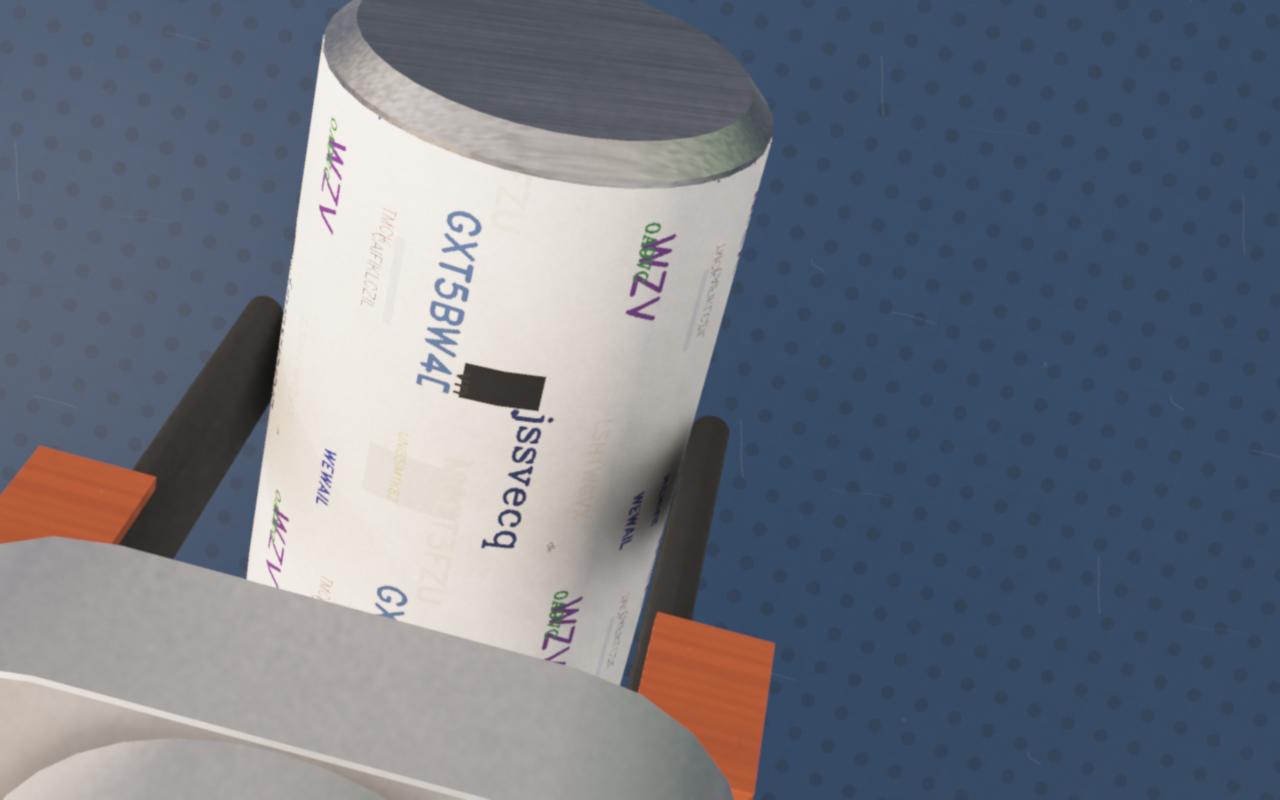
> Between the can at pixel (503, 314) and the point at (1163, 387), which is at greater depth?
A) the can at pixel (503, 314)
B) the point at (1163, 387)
B
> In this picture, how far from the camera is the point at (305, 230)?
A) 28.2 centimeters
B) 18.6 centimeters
A
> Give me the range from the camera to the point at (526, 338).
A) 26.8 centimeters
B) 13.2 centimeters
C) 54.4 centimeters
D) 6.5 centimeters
A
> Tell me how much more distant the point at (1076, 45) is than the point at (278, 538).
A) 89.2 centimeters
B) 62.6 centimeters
A
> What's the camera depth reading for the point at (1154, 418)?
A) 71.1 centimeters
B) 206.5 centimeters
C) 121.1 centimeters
C
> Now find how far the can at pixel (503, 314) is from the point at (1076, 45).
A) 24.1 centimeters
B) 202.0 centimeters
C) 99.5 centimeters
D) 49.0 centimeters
C
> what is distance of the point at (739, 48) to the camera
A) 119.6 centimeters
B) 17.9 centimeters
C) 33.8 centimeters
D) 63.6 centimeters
A
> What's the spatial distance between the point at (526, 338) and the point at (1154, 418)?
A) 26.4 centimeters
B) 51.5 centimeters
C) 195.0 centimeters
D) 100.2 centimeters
D
